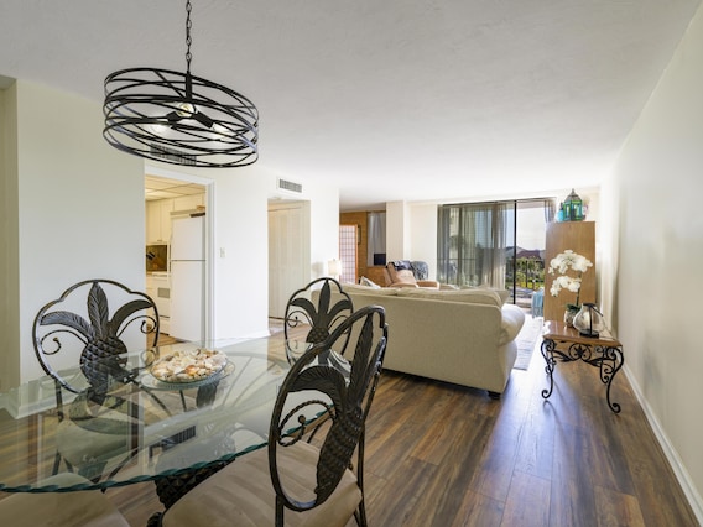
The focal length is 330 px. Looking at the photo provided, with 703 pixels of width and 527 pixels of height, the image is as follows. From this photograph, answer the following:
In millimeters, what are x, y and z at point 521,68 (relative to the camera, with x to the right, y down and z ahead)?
(1144, -1309, 2204)

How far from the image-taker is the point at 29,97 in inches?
96.8

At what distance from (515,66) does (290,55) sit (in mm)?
1475

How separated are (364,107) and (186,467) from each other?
2.74 meters

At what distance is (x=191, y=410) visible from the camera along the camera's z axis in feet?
4.32

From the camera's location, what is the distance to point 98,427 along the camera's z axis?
1.19 meters

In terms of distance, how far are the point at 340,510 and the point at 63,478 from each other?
0.77 meters

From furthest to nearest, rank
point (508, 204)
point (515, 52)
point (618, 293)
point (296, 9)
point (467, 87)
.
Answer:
point (508, 204) > point (618, 293) > point (467, 87) > point (515, 52) > point (296, 9)

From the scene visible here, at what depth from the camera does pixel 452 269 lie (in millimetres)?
7574

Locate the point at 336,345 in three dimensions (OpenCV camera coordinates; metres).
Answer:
(-0.16, 0.87, 3.50)

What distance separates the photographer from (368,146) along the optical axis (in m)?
3.85

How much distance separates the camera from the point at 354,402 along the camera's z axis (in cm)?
93

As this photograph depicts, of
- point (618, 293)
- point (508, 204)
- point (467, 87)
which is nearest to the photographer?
point (467, 87)

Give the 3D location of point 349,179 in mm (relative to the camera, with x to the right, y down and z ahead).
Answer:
(-28, -1411, 5578)

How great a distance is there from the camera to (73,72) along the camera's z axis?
230 cm

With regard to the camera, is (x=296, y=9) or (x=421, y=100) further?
(x=421, y=100)

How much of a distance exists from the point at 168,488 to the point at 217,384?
41 cm

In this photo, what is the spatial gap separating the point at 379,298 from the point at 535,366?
1876 mm

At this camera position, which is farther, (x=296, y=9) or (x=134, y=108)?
(x=134, y=108)

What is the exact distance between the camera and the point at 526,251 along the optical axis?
23.0ft

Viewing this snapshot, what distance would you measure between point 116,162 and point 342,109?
2.02 m

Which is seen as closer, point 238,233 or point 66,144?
point 66,144

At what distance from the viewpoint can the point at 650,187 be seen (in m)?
2.44
